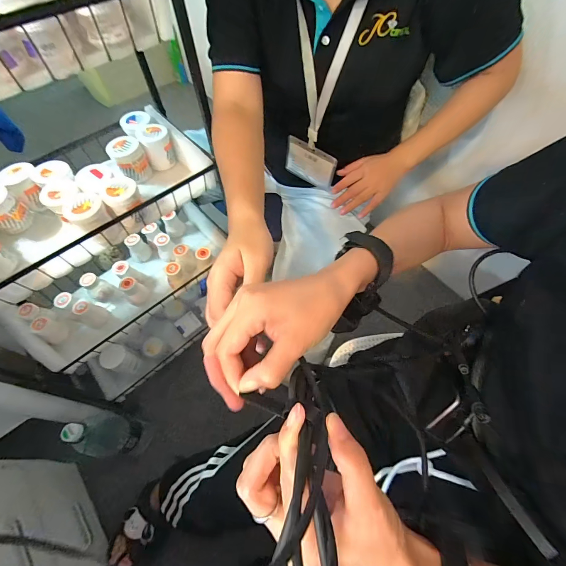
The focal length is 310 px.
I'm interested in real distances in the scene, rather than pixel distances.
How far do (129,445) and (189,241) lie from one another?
538mm

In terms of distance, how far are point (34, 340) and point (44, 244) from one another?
0.246 metres

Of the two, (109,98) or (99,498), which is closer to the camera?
(99,498)

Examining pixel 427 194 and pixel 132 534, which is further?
pixel 427 194

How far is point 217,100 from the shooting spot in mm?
418

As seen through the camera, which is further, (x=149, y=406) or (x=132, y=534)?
(x=149, y=406)

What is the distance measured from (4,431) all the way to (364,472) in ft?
2.649

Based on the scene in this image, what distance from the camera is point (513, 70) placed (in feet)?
1.550

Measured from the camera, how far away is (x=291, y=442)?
0.179 meters

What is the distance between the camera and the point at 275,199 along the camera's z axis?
0.755 m

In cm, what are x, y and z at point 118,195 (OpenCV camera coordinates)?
(-25.8, -13.8, 48.7)

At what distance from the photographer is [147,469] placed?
2.910ft

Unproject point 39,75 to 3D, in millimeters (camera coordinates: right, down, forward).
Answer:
(-256, -219, 323)

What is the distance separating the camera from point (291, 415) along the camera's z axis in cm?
18.4

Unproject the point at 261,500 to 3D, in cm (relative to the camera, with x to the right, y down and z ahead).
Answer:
(-1.2, 12.6, 18.6)

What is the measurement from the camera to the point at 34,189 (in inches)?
20.59

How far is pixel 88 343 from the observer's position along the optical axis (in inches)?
27.66

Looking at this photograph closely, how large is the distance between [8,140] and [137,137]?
944mm

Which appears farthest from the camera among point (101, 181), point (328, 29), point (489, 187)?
point (101, 181)

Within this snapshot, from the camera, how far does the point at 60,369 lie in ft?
2.099

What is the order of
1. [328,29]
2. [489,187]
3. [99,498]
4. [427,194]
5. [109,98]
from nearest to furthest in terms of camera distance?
1. [489,187]
2. [328,29]
3. [99,498]
4. [427,194]
5. [109,98]

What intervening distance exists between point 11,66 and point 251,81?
10.61 inches

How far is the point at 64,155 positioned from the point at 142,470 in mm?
808
